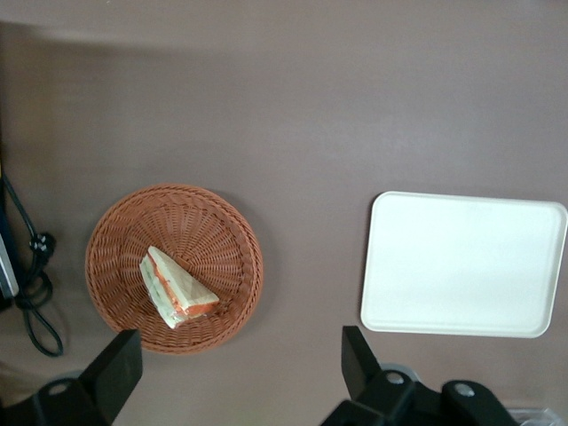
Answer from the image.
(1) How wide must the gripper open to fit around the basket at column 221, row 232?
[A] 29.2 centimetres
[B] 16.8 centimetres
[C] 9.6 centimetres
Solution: A
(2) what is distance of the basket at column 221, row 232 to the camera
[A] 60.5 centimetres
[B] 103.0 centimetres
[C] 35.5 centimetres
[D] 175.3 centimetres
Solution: A
